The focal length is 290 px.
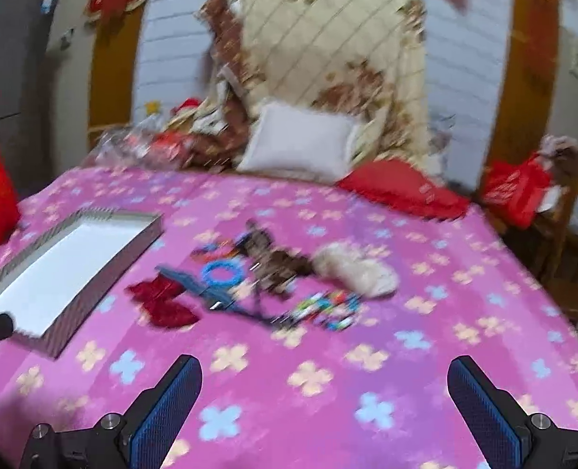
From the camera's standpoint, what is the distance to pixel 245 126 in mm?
1134

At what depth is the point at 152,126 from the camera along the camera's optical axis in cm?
109.5

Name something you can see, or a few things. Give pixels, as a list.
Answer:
- wooden chair (574, 242)

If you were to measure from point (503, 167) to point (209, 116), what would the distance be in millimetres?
1348

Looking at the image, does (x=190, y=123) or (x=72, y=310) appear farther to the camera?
(x=190, y=123)

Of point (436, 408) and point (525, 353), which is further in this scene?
point (525, 353)

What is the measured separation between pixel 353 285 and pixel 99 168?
3.281 feet

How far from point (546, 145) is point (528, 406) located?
49.11 inches

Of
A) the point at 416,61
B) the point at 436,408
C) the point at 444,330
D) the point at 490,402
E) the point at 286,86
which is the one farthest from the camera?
the point at 286,86

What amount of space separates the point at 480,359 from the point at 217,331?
0.324m

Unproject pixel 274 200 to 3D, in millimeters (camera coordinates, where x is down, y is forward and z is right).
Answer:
(-85, 719, -36)

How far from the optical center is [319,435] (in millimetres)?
203

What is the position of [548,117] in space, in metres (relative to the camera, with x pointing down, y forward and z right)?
(-0.695, 1.002, 1.323)

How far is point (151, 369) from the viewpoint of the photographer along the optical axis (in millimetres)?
249

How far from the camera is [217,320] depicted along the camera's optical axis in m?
0.326

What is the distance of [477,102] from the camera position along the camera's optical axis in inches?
42.67

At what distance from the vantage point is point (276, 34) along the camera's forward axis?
99.0cm

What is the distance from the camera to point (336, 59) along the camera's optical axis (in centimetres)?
102.5
